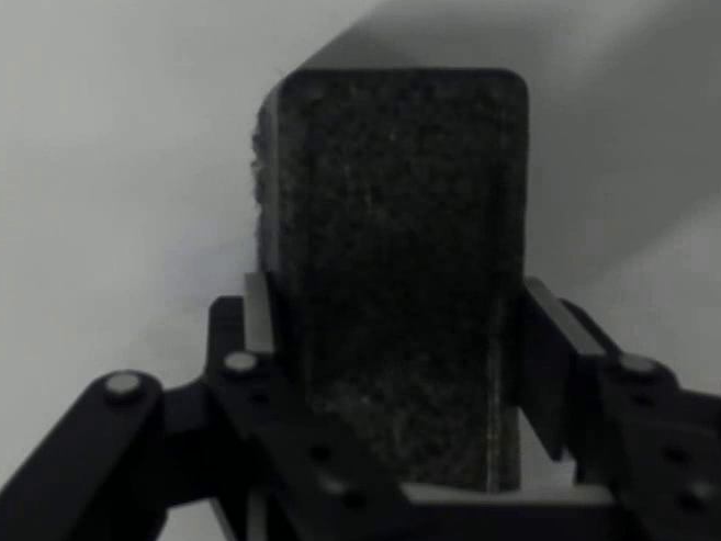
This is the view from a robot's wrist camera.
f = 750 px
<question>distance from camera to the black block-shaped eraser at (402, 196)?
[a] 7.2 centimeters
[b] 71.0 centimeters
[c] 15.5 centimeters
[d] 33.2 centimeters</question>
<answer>[c]</answer>
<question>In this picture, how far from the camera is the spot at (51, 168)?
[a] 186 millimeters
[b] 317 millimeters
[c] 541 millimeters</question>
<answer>[a]</answer>
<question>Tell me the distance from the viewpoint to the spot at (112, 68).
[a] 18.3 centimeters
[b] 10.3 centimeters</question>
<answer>[a]</answer>
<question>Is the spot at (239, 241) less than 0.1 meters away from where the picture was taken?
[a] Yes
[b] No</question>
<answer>[b]</answer>
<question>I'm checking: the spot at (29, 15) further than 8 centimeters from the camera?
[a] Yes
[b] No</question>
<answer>[a]</answer>
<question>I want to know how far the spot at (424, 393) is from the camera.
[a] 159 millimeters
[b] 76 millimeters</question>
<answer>[a]</answer>
